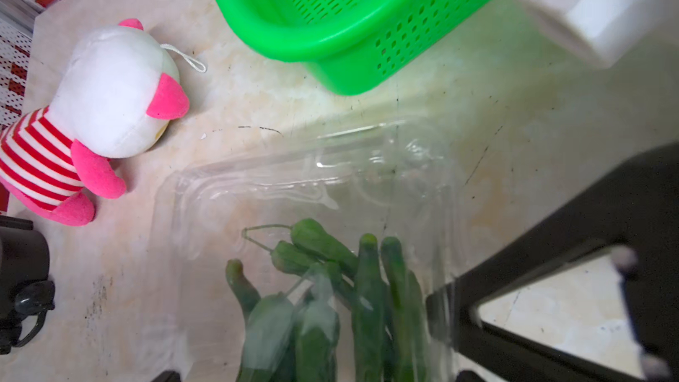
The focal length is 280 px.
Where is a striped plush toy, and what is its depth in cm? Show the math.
Position in the image: (119, 98)
Edge pixels: (25, 205), (165, 44)
Size in pixels = √((165 - 25)² + (205 - 44)²) = 213 px
Physical size ≈ 19.4 cm
Depth = focal length · physical size / size in pixels = 280 · 19.4 / 213 = 25.5 cm
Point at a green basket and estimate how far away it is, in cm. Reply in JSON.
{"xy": [353, 27], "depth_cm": 13.1}
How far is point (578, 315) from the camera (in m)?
0.16
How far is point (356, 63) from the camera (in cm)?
18.2
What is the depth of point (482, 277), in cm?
9.9
